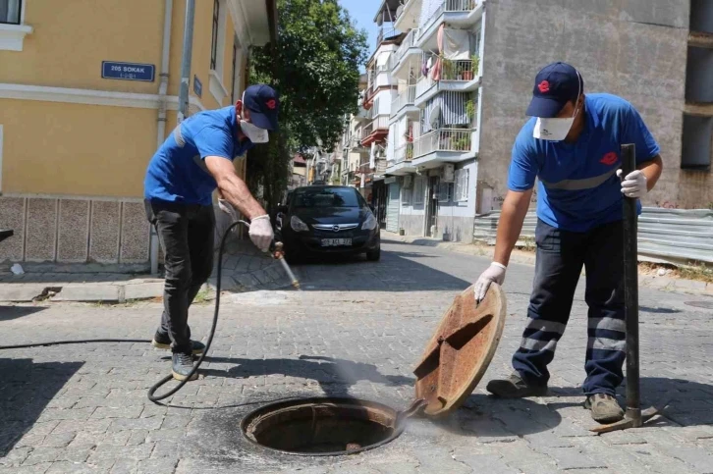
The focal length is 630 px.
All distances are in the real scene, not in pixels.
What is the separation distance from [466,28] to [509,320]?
24.7 meters

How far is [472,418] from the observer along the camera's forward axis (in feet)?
11.1

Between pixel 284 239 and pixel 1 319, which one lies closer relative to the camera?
pixel 1 319

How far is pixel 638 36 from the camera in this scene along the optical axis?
27.4m

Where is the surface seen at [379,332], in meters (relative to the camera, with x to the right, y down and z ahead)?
(0.22, 0.91, 5.99)

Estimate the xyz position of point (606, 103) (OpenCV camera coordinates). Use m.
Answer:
(1.34, -0.72, 3.38)

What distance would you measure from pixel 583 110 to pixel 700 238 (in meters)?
10.0

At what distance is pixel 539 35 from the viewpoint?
26.6m

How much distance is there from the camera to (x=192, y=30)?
8312 mm

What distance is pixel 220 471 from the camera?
8.80ft

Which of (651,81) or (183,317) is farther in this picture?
(651,81)

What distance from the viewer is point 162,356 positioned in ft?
15.3

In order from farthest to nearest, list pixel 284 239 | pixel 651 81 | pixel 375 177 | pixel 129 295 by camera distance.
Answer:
pixel 375 177 > pixel 651 81 > pixel 284 239 > pixel 129 295

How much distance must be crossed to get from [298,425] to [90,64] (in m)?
6.89

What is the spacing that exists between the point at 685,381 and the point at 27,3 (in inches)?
351

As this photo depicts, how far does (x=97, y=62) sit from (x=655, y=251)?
11.1 metres

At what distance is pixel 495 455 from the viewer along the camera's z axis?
2842mm

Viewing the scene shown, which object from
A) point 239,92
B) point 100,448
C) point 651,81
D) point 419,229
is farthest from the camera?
point 419,229

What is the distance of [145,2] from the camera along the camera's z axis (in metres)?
8.70

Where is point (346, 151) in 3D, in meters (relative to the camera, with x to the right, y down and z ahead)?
(-1.30, -10.80, 79.56)

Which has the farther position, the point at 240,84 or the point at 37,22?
the point at 240,84

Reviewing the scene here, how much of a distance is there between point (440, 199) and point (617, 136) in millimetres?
29082

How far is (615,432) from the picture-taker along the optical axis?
3.14 m
